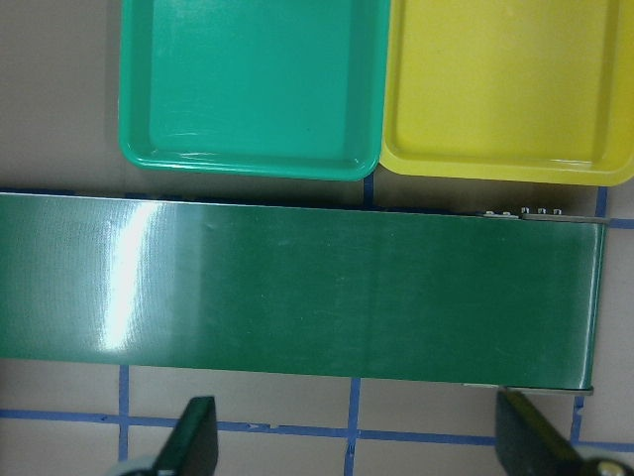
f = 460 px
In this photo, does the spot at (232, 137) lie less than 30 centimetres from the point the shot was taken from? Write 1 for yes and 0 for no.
0

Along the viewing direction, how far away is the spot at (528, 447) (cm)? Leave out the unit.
12.3

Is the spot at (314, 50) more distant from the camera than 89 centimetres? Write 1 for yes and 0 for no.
0

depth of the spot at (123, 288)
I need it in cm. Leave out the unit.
41.6

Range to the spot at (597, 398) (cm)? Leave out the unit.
48.6

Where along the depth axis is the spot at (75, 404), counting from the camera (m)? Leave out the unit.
0.493

